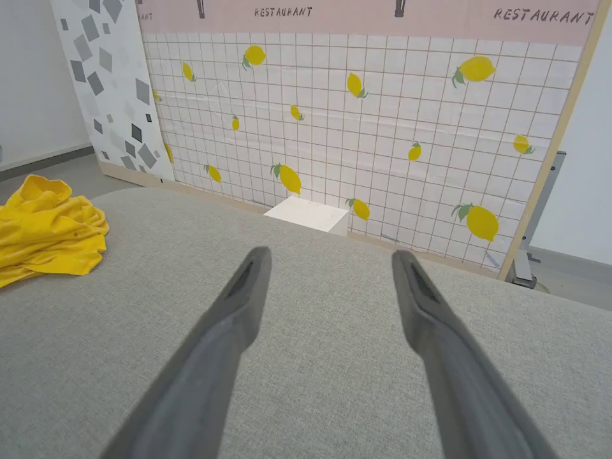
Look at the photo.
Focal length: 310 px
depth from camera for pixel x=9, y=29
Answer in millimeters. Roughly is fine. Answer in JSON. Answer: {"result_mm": 1417}
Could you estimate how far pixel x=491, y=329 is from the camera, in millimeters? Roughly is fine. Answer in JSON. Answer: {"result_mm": 293}
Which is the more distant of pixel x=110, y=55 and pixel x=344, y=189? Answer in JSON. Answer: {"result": "pixel x=110, y=55"}
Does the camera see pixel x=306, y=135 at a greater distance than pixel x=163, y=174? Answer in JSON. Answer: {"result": false}
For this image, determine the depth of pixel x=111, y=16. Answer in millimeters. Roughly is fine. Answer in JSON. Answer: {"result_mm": 1101}
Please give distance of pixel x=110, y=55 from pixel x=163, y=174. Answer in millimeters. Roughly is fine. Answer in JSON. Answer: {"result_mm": 476}
